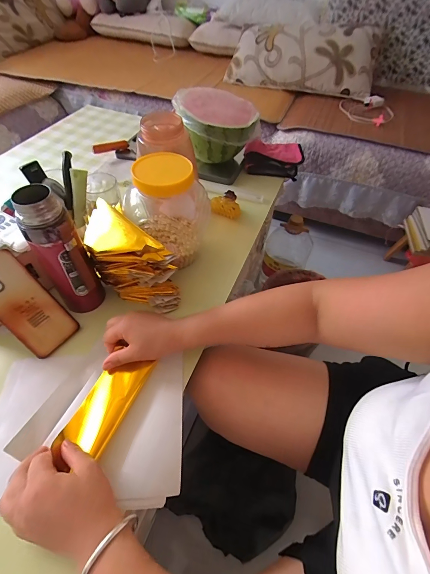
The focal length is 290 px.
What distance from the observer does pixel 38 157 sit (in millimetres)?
817

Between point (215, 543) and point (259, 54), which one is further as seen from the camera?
point (259, 54)

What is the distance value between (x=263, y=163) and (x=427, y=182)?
68.6 cm

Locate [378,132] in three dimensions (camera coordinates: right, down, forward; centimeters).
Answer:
(70.9, -66.7, 126.5)

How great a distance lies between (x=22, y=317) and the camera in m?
0.441

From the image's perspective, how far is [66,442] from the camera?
0.359 meters

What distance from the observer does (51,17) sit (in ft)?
5.413

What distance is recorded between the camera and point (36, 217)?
1.201 feet

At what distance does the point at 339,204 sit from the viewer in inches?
47.81

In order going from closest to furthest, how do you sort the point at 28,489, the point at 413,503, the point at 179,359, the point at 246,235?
the point at 413,503 < the point at 28,489 < the point at 179,359 < the point at 246,235

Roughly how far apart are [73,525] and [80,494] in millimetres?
25

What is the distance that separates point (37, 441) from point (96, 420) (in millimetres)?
75

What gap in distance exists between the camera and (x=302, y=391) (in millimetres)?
452

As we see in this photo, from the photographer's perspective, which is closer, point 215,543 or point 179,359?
point 179,359

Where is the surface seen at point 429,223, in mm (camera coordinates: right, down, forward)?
(777, -232, 1063)

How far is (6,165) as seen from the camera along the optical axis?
82.5 cm

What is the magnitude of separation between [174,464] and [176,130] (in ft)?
1.774

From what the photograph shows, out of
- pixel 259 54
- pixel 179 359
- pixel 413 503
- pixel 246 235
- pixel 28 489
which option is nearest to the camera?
pixel 413 503

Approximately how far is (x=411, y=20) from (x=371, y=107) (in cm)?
64.6

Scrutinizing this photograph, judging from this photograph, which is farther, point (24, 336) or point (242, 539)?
point (242, 539)

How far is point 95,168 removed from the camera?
2.638 feet

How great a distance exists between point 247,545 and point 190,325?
55.2 cm

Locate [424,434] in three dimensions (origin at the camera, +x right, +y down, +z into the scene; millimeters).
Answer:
(177, 124, 247)
